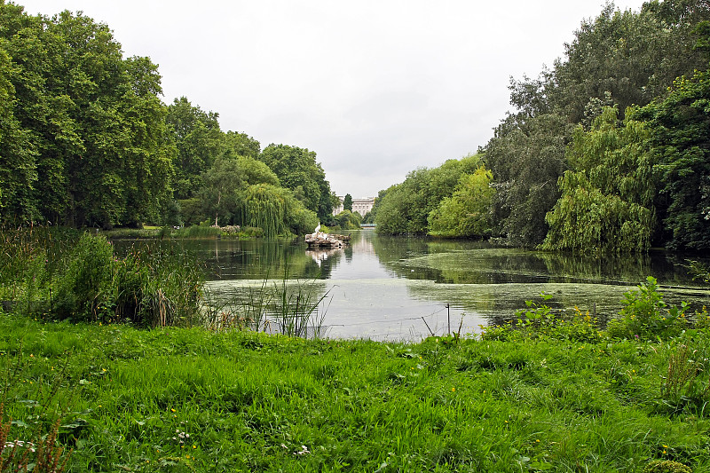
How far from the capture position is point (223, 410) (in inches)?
122

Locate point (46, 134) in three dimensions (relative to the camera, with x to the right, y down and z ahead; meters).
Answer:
(-17.79, -5.89, 26.42)

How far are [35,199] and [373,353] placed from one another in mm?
28779

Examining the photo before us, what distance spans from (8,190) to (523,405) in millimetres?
25913

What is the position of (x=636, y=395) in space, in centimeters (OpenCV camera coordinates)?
(222, 125, 361)

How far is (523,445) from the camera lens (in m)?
2.78

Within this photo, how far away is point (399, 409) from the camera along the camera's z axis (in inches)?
122

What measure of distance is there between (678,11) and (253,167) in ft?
141

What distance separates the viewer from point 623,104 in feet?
86.3

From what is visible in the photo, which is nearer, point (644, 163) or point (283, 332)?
point (283, 332)

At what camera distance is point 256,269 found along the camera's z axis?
59.2 ft

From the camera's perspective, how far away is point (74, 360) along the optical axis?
3908mm

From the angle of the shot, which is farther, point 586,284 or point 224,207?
point 224,207

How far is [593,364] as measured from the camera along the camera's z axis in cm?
431

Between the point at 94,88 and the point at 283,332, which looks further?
the point at 94,88

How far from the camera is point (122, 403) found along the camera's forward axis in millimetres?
3113

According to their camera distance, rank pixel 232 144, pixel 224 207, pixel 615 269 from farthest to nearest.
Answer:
pixel 232 144 → pixel 224 207 → pixel 615 269

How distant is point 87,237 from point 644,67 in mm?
27648

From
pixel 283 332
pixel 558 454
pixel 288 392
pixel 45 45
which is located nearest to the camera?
pixel 558 454

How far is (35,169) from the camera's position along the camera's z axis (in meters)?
26.0

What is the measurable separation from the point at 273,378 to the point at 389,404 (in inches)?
37.1

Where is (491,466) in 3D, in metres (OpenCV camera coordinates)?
(0.76, 1.28, 2.54)

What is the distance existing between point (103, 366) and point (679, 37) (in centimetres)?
2691
